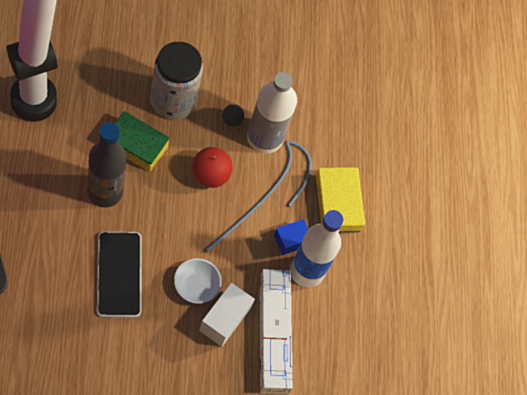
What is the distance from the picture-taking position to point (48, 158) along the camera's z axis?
2.150m

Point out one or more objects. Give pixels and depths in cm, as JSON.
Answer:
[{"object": "sponge", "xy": [341, 196], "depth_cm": 216.3}, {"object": "bottle", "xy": [106, 168], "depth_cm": 199.4}]

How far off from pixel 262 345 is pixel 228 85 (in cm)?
49.5

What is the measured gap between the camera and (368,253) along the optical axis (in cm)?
216.5

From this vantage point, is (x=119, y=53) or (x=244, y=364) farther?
(x=119, y=53)

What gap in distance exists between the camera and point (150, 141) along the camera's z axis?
7.057ft

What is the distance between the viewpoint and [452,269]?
2.176 metres

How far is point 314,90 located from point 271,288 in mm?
410

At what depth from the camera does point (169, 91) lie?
211.9 centimetres

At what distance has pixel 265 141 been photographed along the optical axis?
7.119 feet

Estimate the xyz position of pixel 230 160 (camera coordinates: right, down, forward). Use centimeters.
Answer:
(-5.7, -6.4, 214.2)

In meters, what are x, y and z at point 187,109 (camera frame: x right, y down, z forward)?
(-0.133, -0.153, 2.189)

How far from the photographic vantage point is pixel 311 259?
201.5 cm

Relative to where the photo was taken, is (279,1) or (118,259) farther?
(279,1)

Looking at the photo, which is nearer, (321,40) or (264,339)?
(264,339)

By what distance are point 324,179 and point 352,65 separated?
26.2 centimetres

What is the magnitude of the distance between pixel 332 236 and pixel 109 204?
405 millimetres

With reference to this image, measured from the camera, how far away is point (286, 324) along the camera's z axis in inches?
80.78
